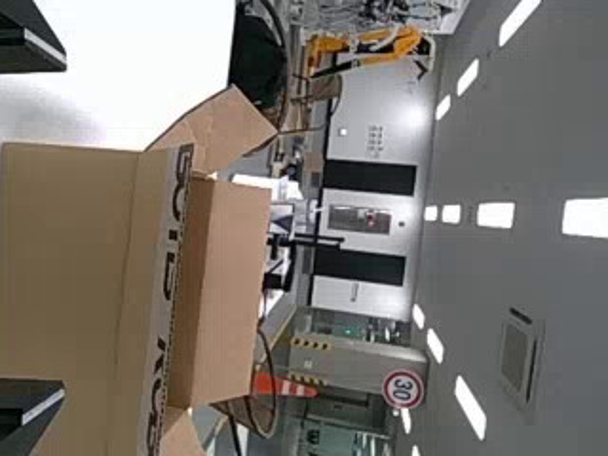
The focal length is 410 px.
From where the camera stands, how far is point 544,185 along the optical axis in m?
4.037

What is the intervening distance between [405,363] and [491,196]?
387.0 cm

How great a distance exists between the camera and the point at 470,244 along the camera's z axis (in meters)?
6.153

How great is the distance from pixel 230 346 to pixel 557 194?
405.9cm

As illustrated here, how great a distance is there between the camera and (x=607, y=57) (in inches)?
128.57

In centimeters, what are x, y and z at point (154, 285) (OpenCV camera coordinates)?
(-10.5, 4.1, 28.0)

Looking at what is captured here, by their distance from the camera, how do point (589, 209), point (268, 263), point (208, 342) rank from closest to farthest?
point (208, 342), point (268, 263), point (589, 209)

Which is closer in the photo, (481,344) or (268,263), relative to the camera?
(268,263)

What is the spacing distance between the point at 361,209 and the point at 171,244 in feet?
30.286

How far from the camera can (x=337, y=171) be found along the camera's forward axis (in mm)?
9406

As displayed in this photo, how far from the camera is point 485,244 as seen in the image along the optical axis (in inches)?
218.04

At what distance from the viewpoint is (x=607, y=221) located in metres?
2.925

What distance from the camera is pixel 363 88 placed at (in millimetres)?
9359

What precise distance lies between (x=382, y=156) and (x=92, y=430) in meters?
9.426

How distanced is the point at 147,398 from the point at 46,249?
0.132 m

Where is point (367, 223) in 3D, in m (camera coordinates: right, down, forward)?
(1.402, -0.108, 9.401)

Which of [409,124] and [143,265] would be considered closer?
[143,265]

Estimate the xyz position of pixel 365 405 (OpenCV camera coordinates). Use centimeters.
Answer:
(142.7, 417.5, 980.0)

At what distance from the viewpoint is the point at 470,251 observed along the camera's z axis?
6117 mm

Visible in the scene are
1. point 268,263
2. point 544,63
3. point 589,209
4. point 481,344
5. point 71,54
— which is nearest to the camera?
point 71,54

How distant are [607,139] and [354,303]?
22.435 ft

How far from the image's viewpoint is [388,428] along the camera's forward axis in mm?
9769

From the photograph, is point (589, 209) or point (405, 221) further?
point (405, 221)
